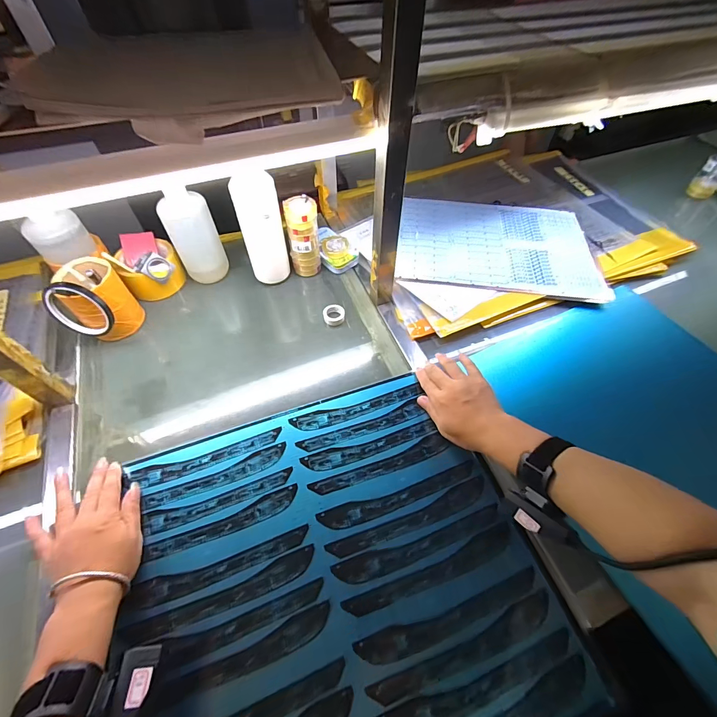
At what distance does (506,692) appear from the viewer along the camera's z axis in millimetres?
347

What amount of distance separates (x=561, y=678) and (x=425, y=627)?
0.449 ft

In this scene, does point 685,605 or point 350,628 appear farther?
point 350,628

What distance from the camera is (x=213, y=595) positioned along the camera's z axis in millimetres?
387

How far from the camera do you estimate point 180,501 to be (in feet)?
1.443

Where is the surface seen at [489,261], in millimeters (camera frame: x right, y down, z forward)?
(245, -182, 672)

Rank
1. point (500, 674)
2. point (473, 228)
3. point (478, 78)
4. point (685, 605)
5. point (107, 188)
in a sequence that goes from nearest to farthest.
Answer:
point (685, 605), point (500, 674), point (478, 78), point (107, 188), point (473, 228)

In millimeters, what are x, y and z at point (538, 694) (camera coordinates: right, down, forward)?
(175, 325, 347)

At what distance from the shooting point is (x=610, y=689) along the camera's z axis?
13.67 inches

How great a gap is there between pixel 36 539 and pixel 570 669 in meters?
0.569

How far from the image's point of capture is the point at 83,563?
356 mm

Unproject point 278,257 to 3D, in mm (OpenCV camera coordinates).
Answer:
(-135, -169, 602)

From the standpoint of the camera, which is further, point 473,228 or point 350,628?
point 473,228

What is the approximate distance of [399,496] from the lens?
444 mm

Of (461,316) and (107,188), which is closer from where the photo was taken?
(107,188)

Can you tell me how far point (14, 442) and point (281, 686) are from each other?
44.1cm

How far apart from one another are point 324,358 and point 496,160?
68.2cm

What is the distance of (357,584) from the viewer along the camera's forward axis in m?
0.394

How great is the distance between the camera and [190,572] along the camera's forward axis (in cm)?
40.1

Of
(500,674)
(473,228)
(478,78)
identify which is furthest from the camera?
(473,228)

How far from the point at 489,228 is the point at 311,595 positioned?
69.8 cm

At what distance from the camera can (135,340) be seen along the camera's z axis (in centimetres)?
60.3

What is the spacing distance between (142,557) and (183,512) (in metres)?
0.058
